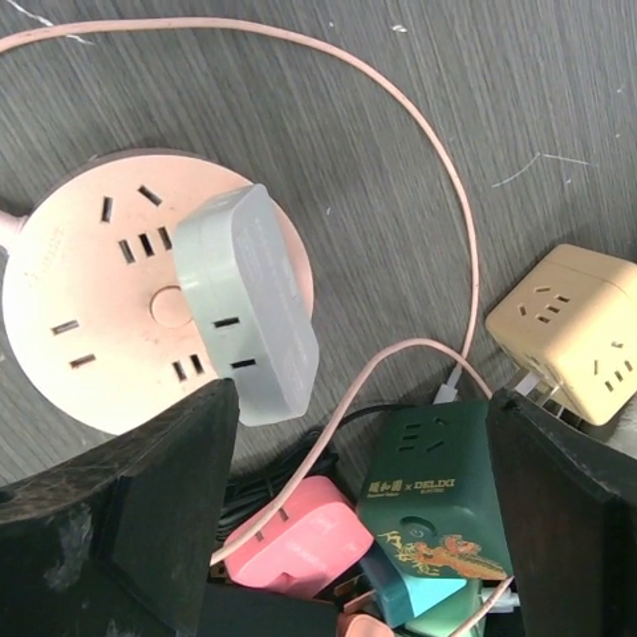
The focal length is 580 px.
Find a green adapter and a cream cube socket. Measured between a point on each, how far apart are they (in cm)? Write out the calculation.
Green adapter: at (426, 507), depth: about 22.2 cm
Cream cube socket: at (579, 324), depth: about 24.0 cm
Gap in the image plane: about 9.7 cm
Depth gap = 24.0 - 22.2 = 1.8 cm
Distance = sqrt(gap in the image plane^2 + depth gap^2) = sqrt(9.7^2 + 1.8^2) = 9.9 cm
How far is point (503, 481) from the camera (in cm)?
13.0
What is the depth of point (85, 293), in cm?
18.1
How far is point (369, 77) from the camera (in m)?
0.225
